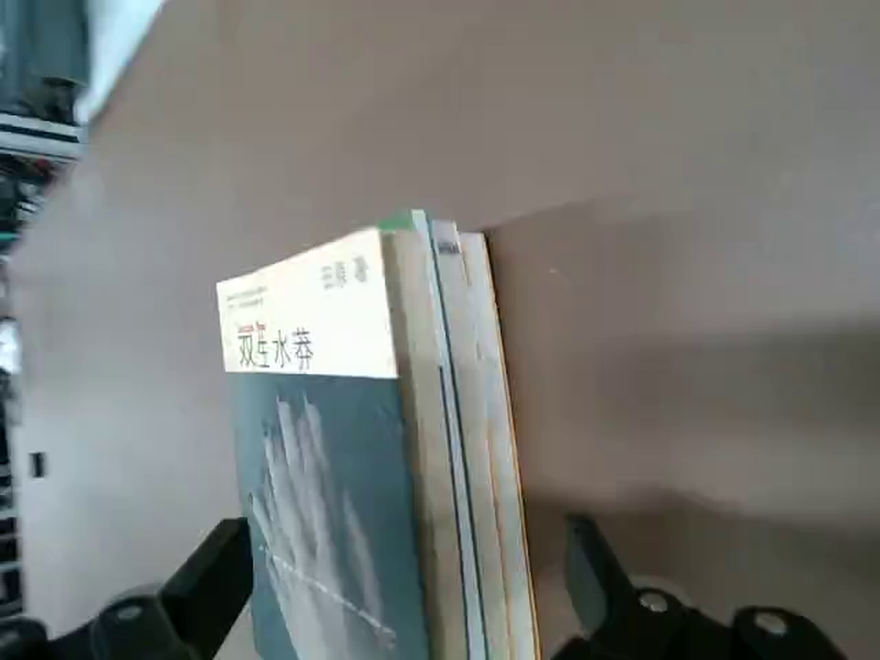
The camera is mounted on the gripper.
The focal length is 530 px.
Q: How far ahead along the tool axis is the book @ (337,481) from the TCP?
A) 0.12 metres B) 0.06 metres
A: B
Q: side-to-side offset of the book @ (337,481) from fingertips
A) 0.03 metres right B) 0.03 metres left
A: B
